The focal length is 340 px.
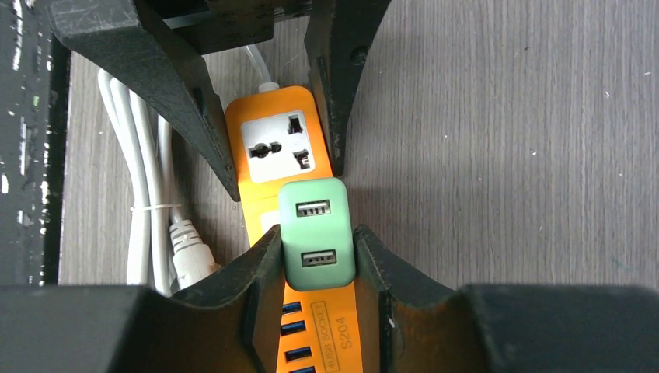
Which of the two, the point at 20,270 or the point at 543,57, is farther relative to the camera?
the point at 20,270

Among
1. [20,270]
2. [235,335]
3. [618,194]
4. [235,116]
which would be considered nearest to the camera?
[235,335]

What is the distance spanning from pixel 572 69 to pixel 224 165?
20.8cm

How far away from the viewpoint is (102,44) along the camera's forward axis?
0.089 metres

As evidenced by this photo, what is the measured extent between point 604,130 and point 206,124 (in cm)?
22.2

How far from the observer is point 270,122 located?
17.4 centimetres

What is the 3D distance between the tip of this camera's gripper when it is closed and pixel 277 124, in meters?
0.062

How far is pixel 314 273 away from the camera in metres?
0.118

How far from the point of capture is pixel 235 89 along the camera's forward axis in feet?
0.711

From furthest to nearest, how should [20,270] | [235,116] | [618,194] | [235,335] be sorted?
[20,270] > [618,194] > [235,116] > [235,335]

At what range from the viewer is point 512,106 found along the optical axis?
201 mm

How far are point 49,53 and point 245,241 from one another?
0.620ft

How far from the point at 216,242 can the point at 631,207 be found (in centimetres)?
25.0

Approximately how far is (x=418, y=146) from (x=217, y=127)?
120mm

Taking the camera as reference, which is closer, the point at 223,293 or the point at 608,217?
the point at 223,293

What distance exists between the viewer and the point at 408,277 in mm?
86

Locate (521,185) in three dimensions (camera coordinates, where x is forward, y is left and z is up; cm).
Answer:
(20.0, -11.7, 0.3)

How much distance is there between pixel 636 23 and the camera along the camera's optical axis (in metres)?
0.196

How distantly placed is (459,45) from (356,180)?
104 millimetres

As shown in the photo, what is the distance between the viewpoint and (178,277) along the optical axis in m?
0.180

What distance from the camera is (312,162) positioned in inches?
6.80

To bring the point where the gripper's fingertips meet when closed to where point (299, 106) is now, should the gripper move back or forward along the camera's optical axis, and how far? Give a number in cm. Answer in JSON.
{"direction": "forward", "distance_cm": 2.7}

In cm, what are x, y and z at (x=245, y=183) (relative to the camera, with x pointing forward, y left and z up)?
(17.1, 4.1, 0.3)

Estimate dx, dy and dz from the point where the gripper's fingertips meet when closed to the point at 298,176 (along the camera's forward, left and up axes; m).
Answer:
(0.023, 0.011, 0.026)

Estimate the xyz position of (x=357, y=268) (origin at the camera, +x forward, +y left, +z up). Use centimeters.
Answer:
(12.1, -1.1, -2.8)

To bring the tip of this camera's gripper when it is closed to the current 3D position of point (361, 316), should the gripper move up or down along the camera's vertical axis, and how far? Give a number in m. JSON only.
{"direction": "down", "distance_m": 0.024}

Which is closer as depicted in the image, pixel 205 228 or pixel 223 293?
pixel 223 293
